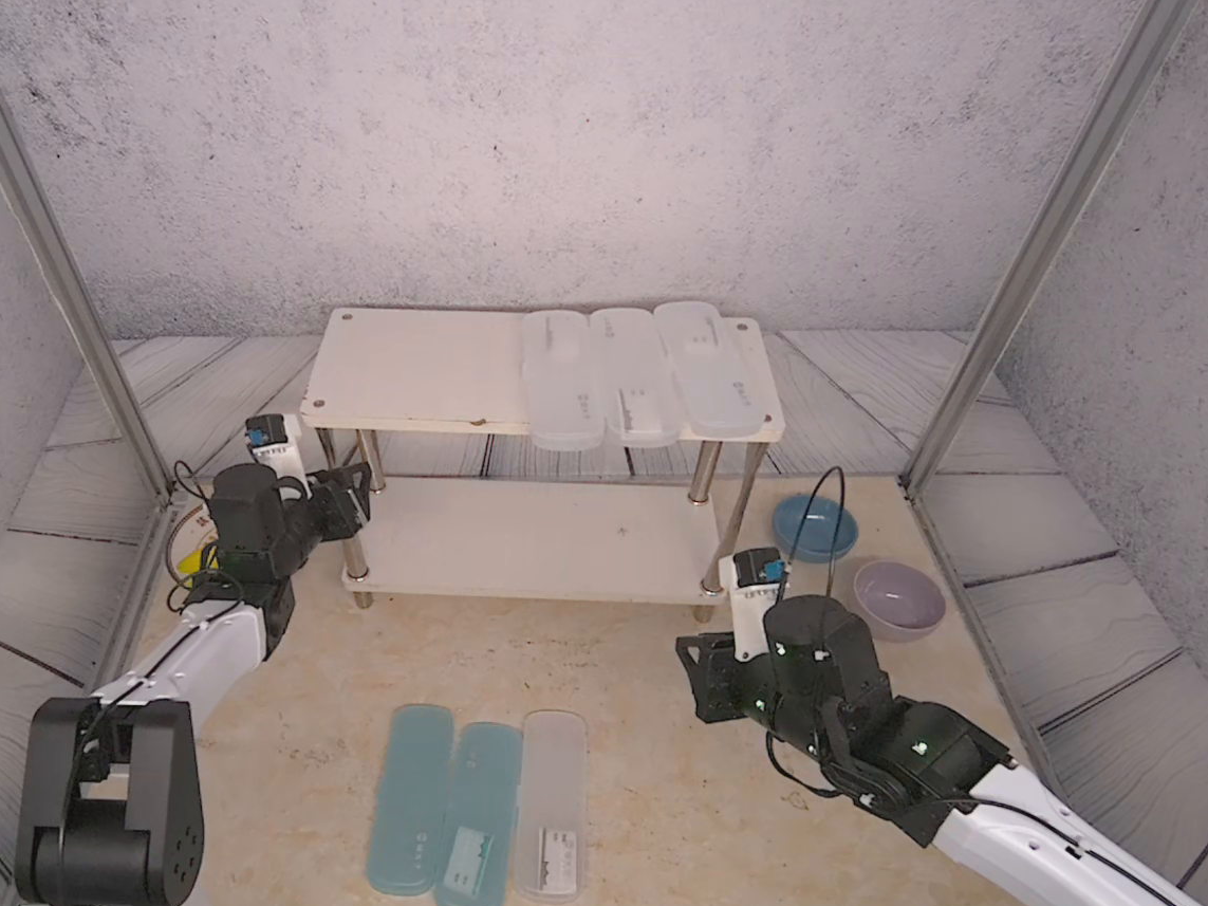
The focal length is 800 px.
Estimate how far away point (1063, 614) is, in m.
0.96
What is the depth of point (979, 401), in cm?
112.2
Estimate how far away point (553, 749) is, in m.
0.94
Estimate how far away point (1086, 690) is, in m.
0.93
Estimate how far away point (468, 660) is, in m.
1.03
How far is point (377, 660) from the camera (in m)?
1.04
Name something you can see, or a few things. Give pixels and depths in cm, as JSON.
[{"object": "white two-tier shelf", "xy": [442, 476], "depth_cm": 127.5}, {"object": "purple ceramic bowl", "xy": [894, 601], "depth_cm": 105.3}, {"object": "teal pencil case", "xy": [409, 814], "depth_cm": 89.0}, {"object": "blue ceramic bowl", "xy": [810, 528], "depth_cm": 115.7}]
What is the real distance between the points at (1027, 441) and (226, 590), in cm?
98.1
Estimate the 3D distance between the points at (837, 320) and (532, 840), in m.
0.78
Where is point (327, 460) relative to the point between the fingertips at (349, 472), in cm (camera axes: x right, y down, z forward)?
-1.8, -1.0, -3.5
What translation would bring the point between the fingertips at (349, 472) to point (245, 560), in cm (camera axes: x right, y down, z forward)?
-5.8, 9.6, -19.4
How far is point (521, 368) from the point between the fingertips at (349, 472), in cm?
23.0
